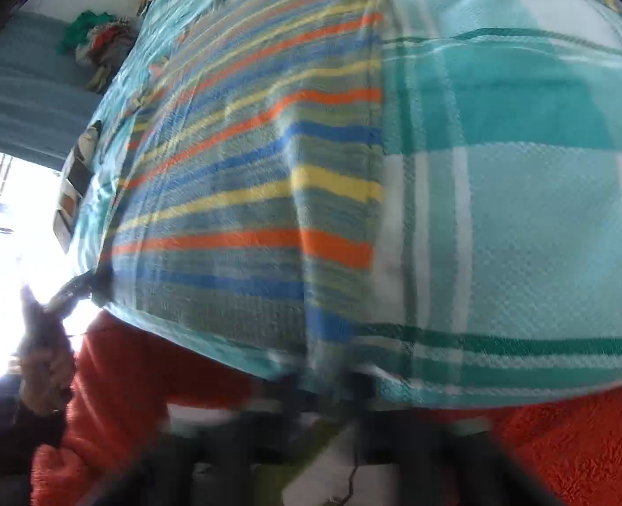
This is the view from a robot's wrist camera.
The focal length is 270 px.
Let me know the depth of point (407, 113). I need it in centimeters. Tell me briefly.

Around 11.2 cm.

Range to point (411, 260) in centimeters? Tell me briefly.

Estimated at 10.1 cm.

How far does the camera sit from point (358, 313) in centimeters? Tell me briefly.

About 10.9 cm.

In this image, is point (421, 166) over 5.2 cm away from the camera? Answer yes or no.

Yes

